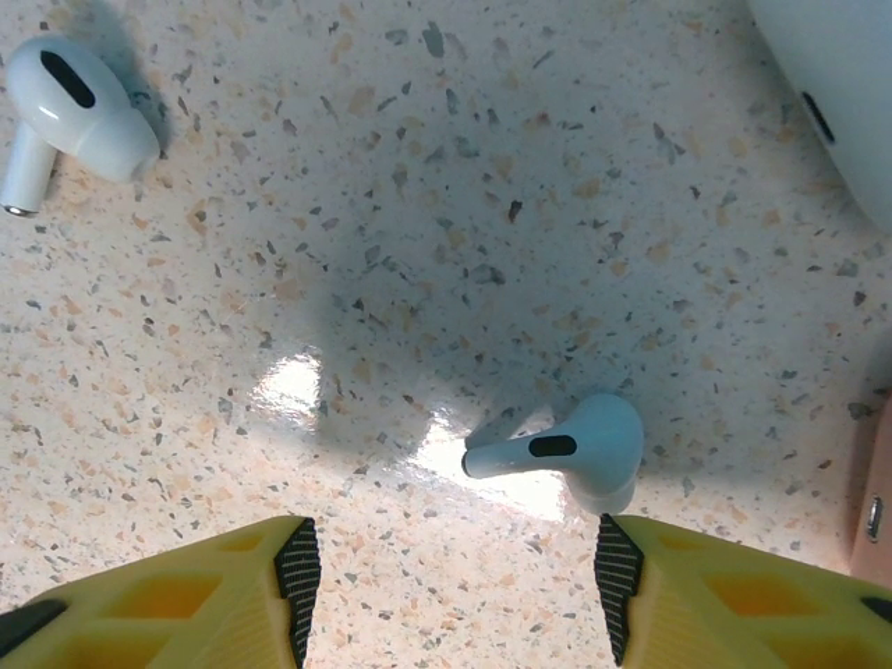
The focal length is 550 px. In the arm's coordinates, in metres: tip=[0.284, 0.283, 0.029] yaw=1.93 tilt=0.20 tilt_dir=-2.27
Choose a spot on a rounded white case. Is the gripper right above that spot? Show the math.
Rounded white case: at (845, 84)
Spot straight below the gripper: (464, 485)
Gap right in the image ≈ 0.050 m
Gap up in the image ≈ 0.071 m
Image right, in the arm's axes = (cos(yaw), sin(yaw)) = (cos(1.93), sin(1.93)) = (-0.352, 0.936)
Image up, in the arm's axes = (-sin(yaw), cos(yaw)) = (-0.936, -0.352)
Move = gap right · image right + gap up · image up = 0.050 · (-0.352, 0.936) + 0.071 · (-0.936, -0.352) = (-0.084, 0.022) m
New position = tip + move = (0.284, 0.283) + (-0.084, 0.022) = (0.200, 0.305) m
Length of the move = √((-0.084)² + 0.022²) = 0.087 m
Lined up (within 0.02 m)? 0.087 ≥ 0.02, so no
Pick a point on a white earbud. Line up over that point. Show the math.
White earbud: at (565, 450)
Spot straight below the gripper: (464, 485)
Gap right in the image ≈ 0.018 m
Gap up in the image ≈ 0.016 m
Image right, in the arm's axes = (cos(yaw), sin(yaw)) = (cos(1.93), sin(1.93)) = (-0.352, 0.936)
Image up, in the arm's axes = (-sin(yaw), cos(yaw)) = (-0.936, -0.352)
Move = gap right · image right + gap up · image up = 0.018 · (-0.352, 0.936) + 0.016 · (-0.936, -0.352) = (-0.021, 0.011) m
New position = tip + move = (0.284, 0.283) + (-0.021, 0.011) = (0.263, 0.294) m
Length of the move = √((-0.021)² + 0.011²) = 0.024 m
Already lined up (within 0.02 m)? 0.024 ≥ 0.02, so no
